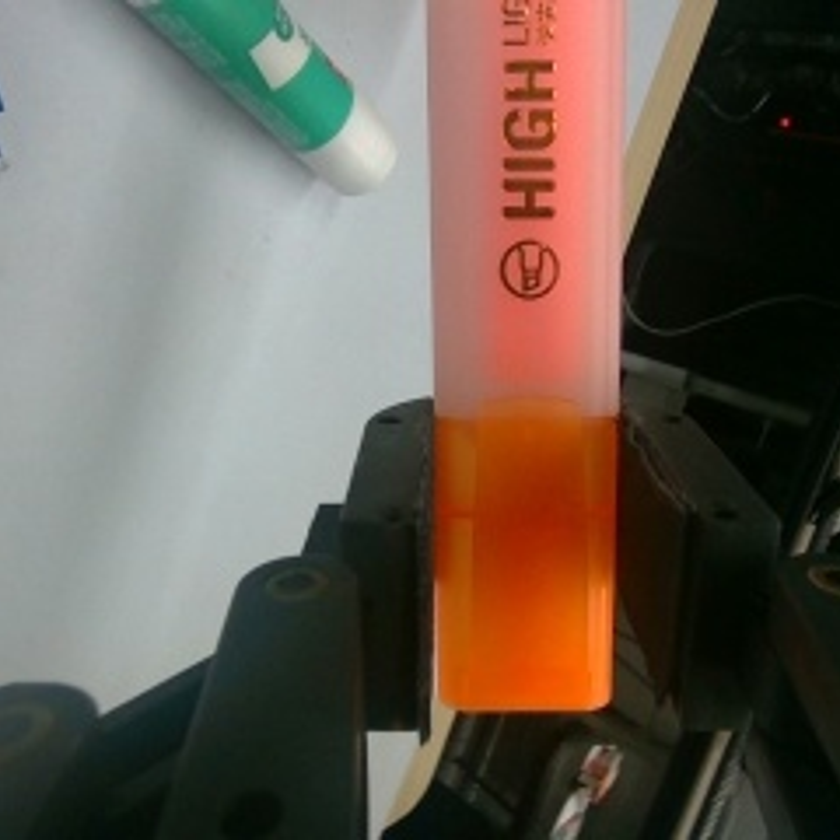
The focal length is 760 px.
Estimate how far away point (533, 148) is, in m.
0.079
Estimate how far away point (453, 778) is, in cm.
212.3
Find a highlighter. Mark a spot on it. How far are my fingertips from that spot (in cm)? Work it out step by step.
Where the fingertips would meet: pixel (513, 463), depth: about 11.2 cm
Highlighter: pixel (523, 54), depth: about 7.7 cm
Ahead = object depth - fingertip depth = 7.7 - 11.2 = -3.5 cm
Right of the fingertips: about -0.2 cm
Down from the fingertips: about -4.4 cm
Total distance = sqrt(ahead^2 + right^2 + down^2) = sqrt((-3.5)^2 + (-0.2)^2 + (-4.4)^2) = 5.6 cm
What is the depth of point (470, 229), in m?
0.080
